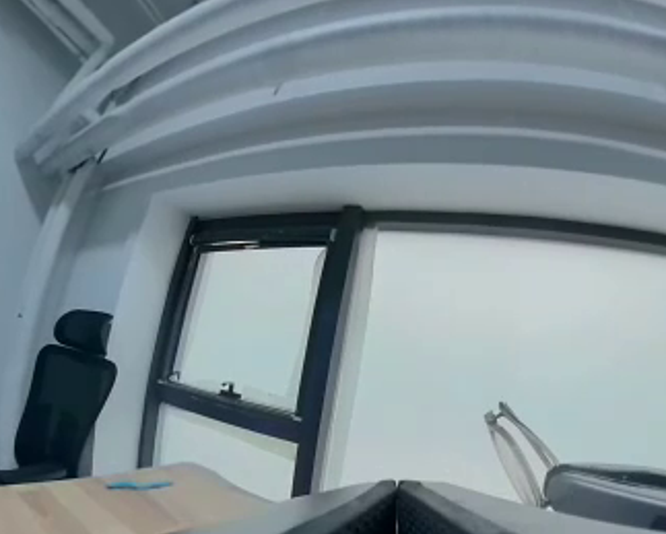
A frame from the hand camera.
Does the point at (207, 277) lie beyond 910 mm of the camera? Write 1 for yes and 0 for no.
1
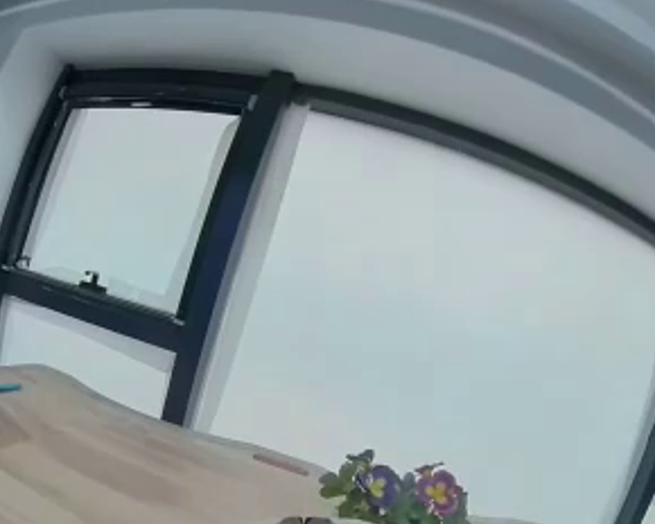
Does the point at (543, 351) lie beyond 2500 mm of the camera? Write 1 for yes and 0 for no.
0
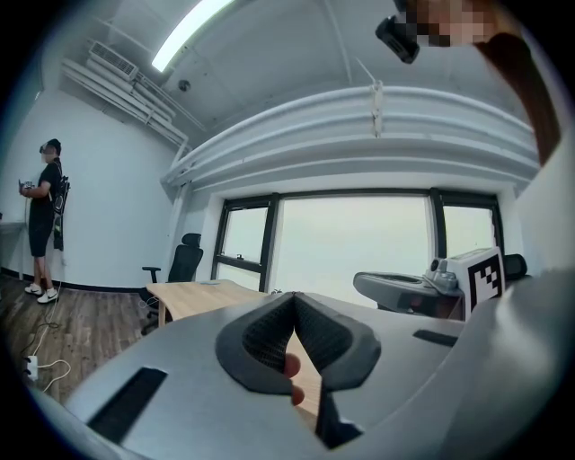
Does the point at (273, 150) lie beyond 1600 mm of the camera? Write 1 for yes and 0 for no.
0
